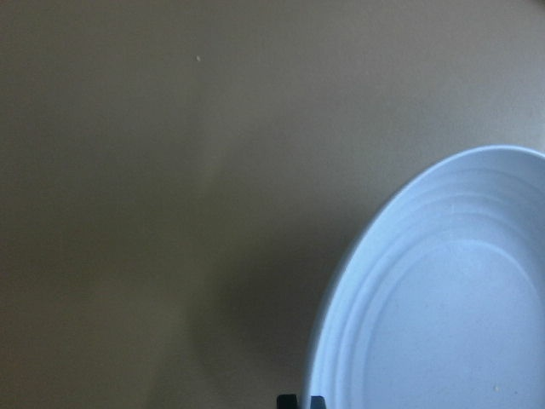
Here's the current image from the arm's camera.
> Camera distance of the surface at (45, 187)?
19.1 centimetres.
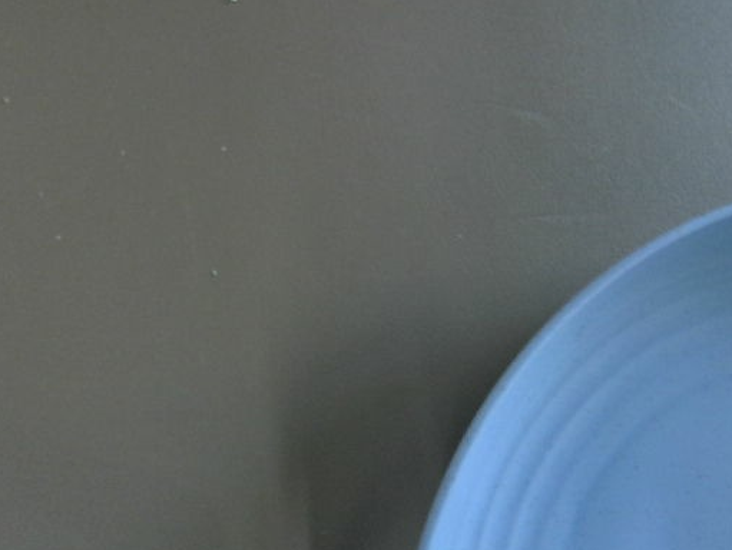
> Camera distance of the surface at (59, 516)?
16.0 centimetres.
